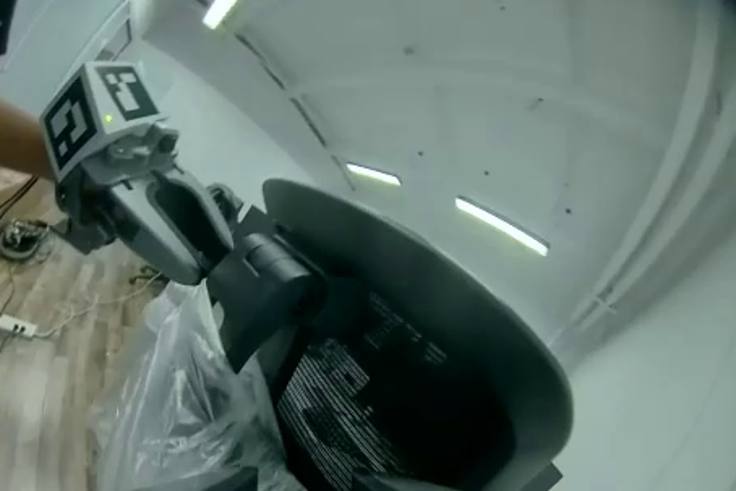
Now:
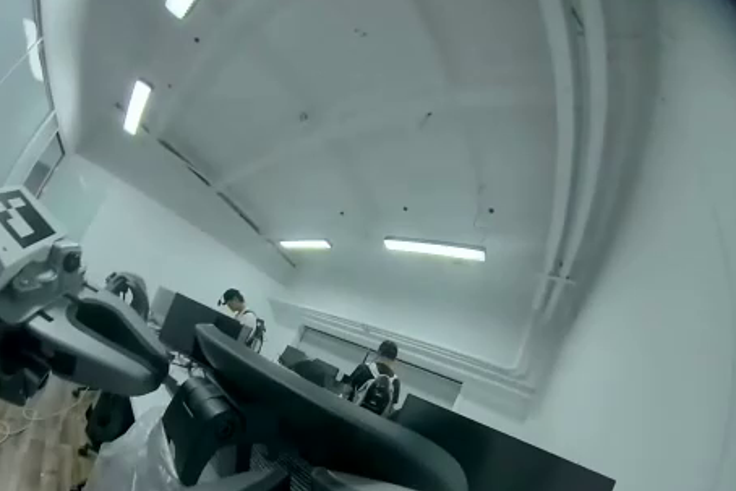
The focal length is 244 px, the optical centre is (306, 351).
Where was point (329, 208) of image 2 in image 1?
[409, 146]
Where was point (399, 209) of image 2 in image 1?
[479, 173]
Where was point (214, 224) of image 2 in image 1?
[282, 131]
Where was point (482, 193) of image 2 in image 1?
[565, 192]
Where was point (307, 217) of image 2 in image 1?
[381, 148]
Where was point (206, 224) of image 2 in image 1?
[273, 129]
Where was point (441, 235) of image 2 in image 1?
[512, 213]
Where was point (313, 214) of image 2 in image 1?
[389, 147]
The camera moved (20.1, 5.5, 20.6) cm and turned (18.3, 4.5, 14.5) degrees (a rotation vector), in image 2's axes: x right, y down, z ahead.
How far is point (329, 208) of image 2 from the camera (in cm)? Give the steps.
Same point in image 1: (409, 146)
Lens distortion: too large to triangulate
Depth ≈ 352.3 cm
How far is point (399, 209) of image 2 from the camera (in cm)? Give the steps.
Same point in image 1: (479, 173)
Lens distortion: too large to triangulate
Depth ≈ 289.1 cm
